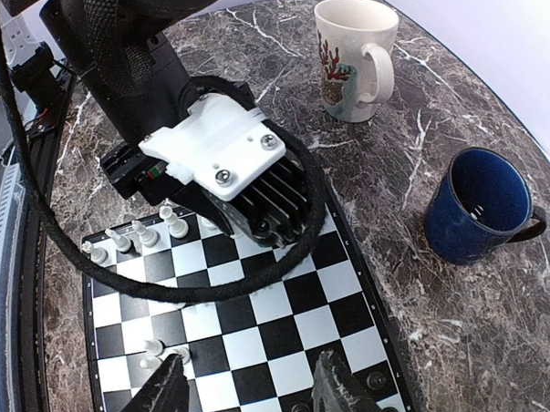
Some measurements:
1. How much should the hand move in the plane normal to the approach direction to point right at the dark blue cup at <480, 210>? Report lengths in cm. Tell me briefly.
Move the gripper 23.7 cm right and 2.6 cm down.
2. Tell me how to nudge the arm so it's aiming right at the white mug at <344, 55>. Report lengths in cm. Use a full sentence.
Lining the jaws up with the white mug at <344, 55> requires a translation of 9.7 cm right and 10.9 cm up.
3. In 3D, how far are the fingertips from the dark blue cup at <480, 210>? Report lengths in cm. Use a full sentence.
The dark blue cup at <480, 210> lies roughly 29.7 cm from the fingertips.
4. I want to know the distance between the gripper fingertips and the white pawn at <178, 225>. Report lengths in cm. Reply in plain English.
Straight-line range from the fingertips to the white pawn at <178, 225>: 22.4 cm.
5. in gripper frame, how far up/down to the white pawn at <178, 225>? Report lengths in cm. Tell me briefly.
The gripper should go 5.7 cm down.
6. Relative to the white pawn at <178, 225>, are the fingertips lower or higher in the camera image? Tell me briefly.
In the camera image, the fingertips appear lower than the white pawn at <178, 225>.
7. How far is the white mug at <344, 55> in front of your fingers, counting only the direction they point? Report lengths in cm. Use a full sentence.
For the fingertips to be even with the white mug at <344, 55>, the arm must advance 26.7 cm.
